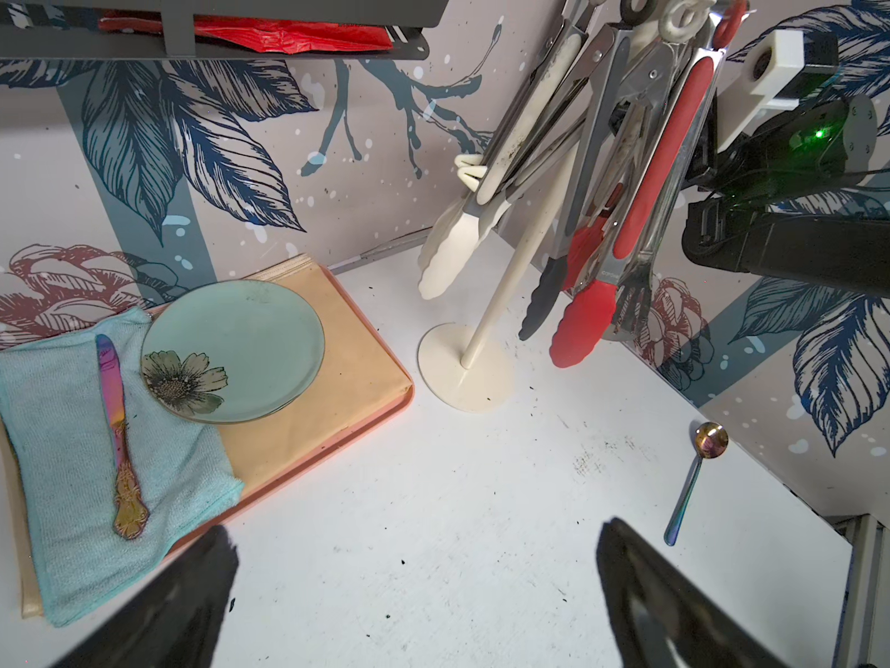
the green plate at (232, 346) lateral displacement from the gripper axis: Left: 0.22 m.
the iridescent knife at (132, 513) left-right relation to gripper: Left.
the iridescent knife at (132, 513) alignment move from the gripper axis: Left: 0.25 m; down: 0.20 m.
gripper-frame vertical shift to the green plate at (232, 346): Down: 0.14 m.
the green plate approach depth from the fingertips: 0.33 m.
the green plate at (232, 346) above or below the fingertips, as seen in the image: Above.
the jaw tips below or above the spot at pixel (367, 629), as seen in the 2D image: Above.
